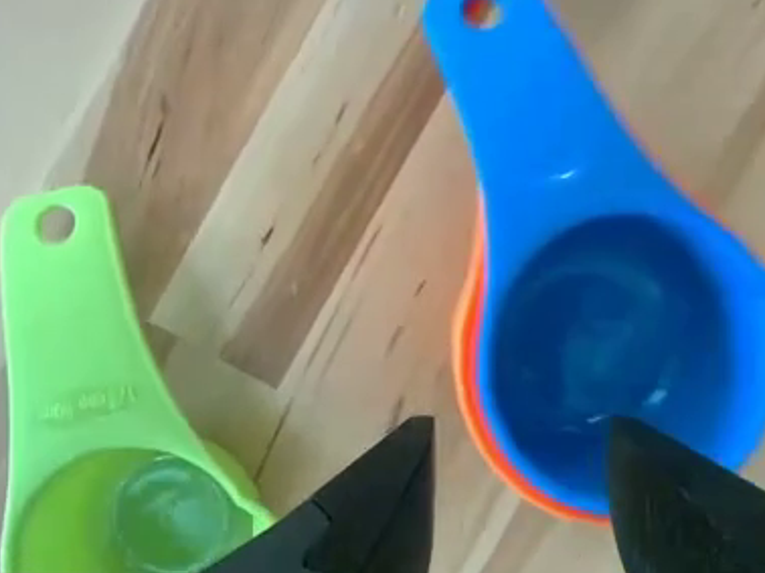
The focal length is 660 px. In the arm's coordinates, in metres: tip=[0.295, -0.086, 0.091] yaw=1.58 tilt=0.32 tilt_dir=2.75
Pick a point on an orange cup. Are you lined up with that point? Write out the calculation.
Orange cup: pixel (486, 444)
Where the gripper would land: (487, 404)
Error right in the image ≈ 0.000 m
Error up in the image ≈ -0.010 m
Image right, in the arm's axes = (cos(yaw), sin(yaw)) = (cos(1.58), sin(1.58)) = (-0.009, 1.000)
Image up, in the arm's axes = (-sin(yaw), cos(yaw)) = (-1.000, -0.009)
Move = error right * image right + error up * image up = 0.000 * (-0.009, 1.000) + (-0.010) * (-1.000, -0.009) = (0.010, 0.000) m
Target = tip + move = (0.295, -0.086) + (0.010, 0.000) = (0.305, -0.086) m
Distance to move = sqrt(0.010^2 + 0.000^2) = 0.010 m
Lined up (within 0.02 m)? 0.010 < 0.02, so yes
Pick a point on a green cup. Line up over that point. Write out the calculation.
Green cup: pixel (100, 478)
Where the gripper would land: (487, 404)
Error right in the image ≈ -0.104 m
Error up in the image ≈ -0.025 m
Image right, in the arm's axes = (cos(yaw), sin(yaw)) = (cos(1.58), sin(1.58)) = (-0.009, 1.000)
Image up, in the arm's axes = (-sin(yaw), cos(yaw)) = (-1.000, -0.009)
Move = error right * image right + error up * image up = -0.104 * (-0.009, 1.000) + (-0.025) * (-1.000, -0.009) = (0.026, -0.104) m
Target = tip + move = (0.295, -0.086) + (0.026, -0.104) = (0.321, -0.190) m
Distance to move = sqrt(0.026^2 + (-0.104)^2) = 0.107 m
Lined up to begin with (within 0.02 m)? 0.107 >= 0.02, so no
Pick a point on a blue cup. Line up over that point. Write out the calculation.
Blue cup: pixel (614, 349)
Where the gripper would land: (487, 404)
Error right in the image ≈ 0.042 m
Error up in the image ≈ 0.010 m
Image right, in the arm's axes = (cos(yaw), sin(yaw)) = (cos(1.58), sin(1.58)) = (-0.009, 1.000)
Image up, in the arm's axes = (-sin(yaw), cos(yaw)) = (-1.000, -0.009)
Move = error right * image right + error up * image up = 0.042 * (-0.009, 1.000) + 0.010 * (-1.000, -0.009) = (-0.010, 0.042) m
Target = tip + move = (0.295, -0.086) + (-0.010, 0.042) = (0.285, -0.044) m
Distance to move = sqrt((-0.010)^2 + 0.042^2) = 0.043 m
Lined up to begin with (within 0.02 m)? 0.043 >= 0.02, so no
